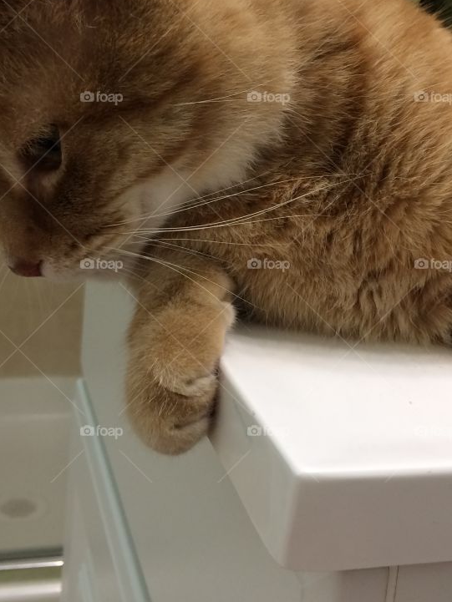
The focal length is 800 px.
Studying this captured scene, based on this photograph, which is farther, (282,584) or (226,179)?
(226,179)

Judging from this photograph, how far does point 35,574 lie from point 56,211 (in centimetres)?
101

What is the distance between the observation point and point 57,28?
55cm

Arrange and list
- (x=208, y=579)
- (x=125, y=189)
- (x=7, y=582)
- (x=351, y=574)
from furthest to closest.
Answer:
(x=7, y=582)
(x=125, y=189)
(x=208, y=579)
(x=351, y=574)

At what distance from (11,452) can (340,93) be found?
1.35 metres

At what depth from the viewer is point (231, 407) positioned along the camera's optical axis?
427mm

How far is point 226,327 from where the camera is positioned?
1.64ft

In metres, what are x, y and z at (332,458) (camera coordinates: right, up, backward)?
(0.04, -0.07, -0.34)

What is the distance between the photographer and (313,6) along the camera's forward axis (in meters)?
0.58

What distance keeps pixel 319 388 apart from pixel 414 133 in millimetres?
202

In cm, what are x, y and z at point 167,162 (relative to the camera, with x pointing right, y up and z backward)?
(-4, 10, -57)

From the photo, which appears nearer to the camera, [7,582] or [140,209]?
[140,209]

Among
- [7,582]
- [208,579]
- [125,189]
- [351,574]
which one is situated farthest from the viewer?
[7,582]

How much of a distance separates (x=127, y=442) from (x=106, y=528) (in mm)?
123

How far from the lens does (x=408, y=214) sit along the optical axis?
517mm

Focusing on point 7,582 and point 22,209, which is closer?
point 22,209

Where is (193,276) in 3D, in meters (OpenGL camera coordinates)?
(-0.02, 0.02, -0.55)

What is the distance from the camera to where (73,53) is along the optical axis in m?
0.55

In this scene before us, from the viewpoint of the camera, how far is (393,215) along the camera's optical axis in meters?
0.52

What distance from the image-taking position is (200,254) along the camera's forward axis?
1.89 feet

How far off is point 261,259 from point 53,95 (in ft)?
0.62

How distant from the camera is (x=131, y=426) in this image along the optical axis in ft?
1.69

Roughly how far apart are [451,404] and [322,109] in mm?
234
